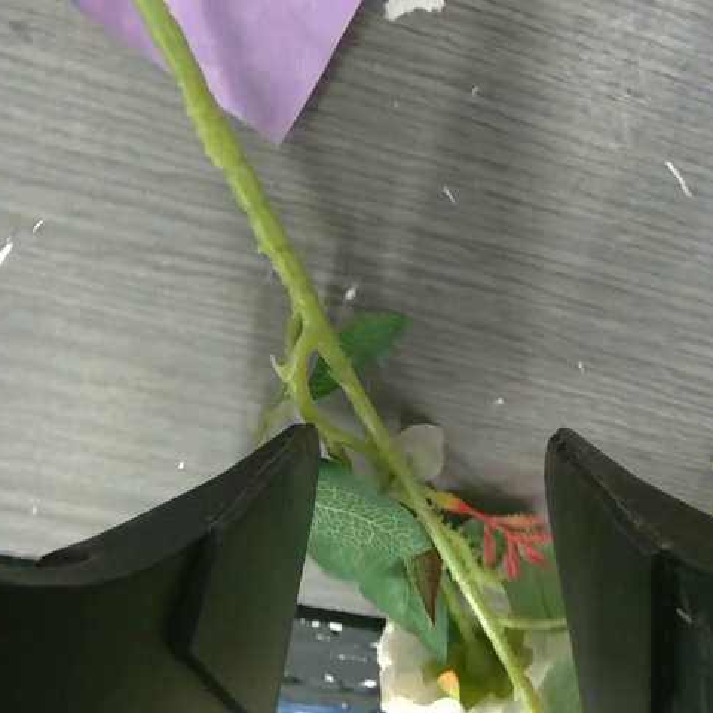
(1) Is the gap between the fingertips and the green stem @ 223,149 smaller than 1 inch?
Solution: No
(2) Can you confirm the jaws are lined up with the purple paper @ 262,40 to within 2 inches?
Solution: No
